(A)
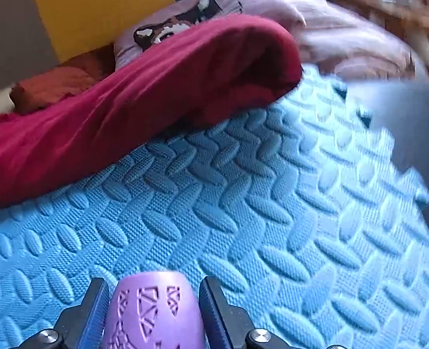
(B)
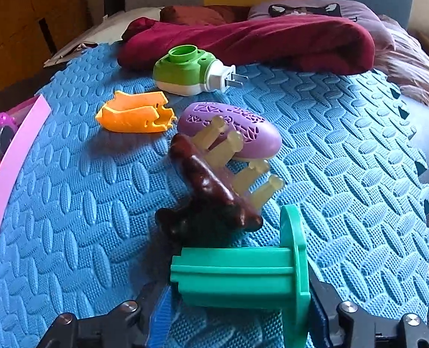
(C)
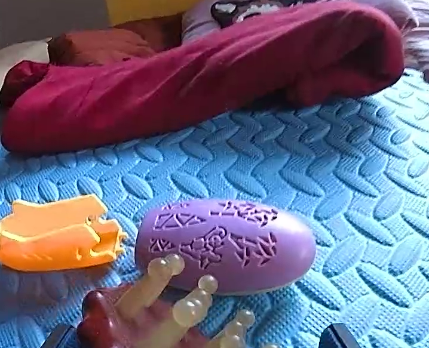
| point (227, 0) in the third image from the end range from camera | 47.0 cm |
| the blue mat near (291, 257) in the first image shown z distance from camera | 13.3 cm |
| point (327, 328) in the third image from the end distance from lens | 10.5 cm |
